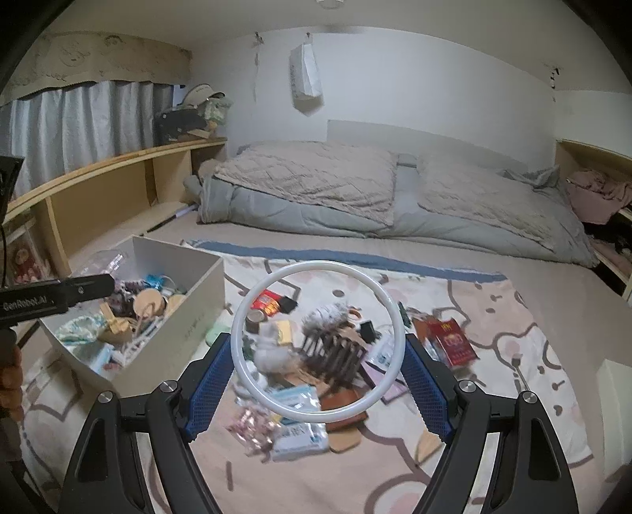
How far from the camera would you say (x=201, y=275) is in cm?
44.6

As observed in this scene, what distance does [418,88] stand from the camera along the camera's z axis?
0.862m

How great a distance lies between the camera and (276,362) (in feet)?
0.984

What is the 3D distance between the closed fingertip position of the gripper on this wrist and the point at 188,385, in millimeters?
75

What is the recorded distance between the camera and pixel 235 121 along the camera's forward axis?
1.081 metres

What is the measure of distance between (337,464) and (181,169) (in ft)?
3.799

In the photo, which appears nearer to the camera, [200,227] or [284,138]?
[200,227]

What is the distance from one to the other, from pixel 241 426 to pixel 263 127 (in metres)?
1.274

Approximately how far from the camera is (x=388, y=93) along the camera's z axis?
908 mm

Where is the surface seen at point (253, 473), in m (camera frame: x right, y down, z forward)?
(-0.072, 0.224, 0.197)

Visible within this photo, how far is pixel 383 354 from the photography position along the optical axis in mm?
335

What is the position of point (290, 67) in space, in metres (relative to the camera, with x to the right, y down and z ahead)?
(-0.133, -0.999, 0.879)

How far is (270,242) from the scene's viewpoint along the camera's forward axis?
2.448ft

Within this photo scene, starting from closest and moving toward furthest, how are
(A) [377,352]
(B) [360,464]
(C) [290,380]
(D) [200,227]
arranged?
1. (B) [360,464]
2. (C) [290,380]
3. (A) [377,352]
4. (D) [200,227]

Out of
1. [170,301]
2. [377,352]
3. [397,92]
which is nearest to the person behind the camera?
[377,352]

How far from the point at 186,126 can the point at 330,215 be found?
866mm

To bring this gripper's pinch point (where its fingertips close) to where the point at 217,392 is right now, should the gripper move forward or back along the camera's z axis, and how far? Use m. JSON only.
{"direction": "back", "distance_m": 0.045}

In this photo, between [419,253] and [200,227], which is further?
[200,227]

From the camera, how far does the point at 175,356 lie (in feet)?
0.966

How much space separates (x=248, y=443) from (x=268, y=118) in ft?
4.281

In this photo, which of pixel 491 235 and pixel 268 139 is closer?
pixel 491 235

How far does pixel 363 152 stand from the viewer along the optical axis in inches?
37.53

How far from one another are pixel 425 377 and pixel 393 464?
228mm

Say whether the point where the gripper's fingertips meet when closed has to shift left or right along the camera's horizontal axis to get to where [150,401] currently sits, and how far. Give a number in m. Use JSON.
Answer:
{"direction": "left", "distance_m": 0.056}

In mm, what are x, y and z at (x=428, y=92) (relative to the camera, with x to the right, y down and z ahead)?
(538, -878, 861)

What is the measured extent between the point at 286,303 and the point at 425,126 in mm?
1089

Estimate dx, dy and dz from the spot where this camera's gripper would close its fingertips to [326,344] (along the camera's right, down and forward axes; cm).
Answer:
(1.1, 6.2, 19.4)
